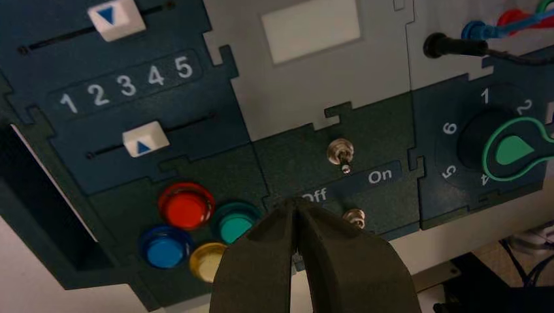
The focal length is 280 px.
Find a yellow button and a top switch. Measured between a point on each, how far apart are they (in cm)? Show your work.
Yellow button: pixel (206, 255), depth ≈ 18.4 cm
Top switch: pixel (116, 17), depth ≈ 11.7 cm
Gap in the image plane ≈ 12.5 cm
Depth gap = 18.4 - 11.7 = 6.7 cm
Total distance = √(gap in the image plane² + depth gap²) = √(12.5² + 6.7²) = 14.2 cm
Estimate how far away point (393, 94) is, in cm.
16.5
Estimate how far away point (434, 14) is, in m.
0.151
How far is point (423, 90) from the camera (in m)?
0.167
